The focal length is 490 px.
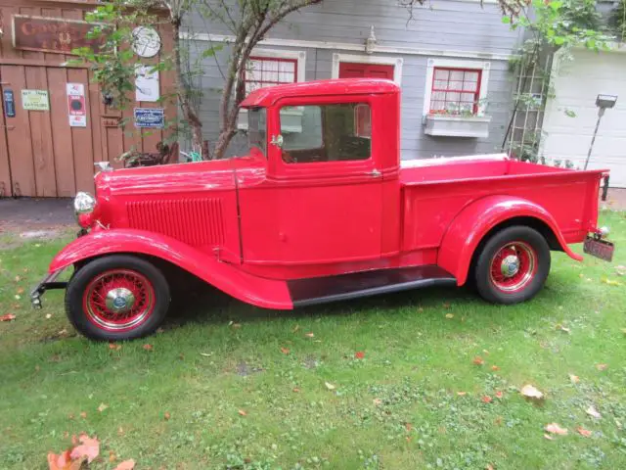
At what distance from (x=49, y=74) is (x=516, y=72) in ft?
26.5

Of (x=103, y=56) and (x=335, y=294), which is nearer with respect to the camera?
(x=335, y=294)

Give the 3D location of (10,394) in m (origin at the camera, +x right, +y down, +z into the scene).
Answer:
(-1.85, 0.97, 2.99)

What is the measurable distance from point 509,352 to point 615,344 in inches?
34.1

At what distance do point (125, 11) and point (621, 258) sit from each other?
7.59m

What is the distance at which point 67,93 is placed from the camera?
312 inches

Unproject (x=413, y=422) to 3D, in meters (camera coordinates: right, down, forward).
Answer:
(0.57, 1.06, 2.77)

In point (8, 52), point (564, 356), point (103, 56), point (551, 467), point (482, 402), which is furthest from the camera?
point (8, 52)

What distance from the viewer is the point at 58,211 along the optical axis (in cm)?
754

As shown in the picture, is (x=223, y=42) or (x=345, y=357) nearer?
(x=345, y=357)

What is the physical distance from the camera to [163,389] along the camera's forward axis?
3.04 meters

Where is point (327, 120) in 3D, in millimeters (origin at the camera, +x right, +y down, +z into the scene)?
(108, -870, 3740)

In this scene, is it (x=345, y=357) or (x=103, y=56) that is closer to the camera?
(x=345, y=357)

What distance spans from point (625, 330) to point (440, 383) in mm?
1785

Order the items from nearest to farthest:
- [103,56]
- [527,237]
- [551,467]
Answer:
1. [551,467]
2. [527,237]
3. [103,56]

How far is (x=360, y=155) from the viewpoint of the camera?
3852 millimetres

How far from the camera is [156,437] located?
262cm

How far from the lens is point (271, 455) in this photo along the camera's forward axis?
8.22 feet

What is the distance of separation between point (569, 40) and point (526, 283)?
190 inches

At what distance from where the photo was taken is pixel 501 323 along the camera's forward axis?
3953 mm

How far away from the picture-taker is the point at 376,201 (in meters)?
3.95

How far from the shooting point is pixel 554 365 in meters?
3.37

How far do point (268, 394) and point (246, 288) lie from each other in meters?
0.93
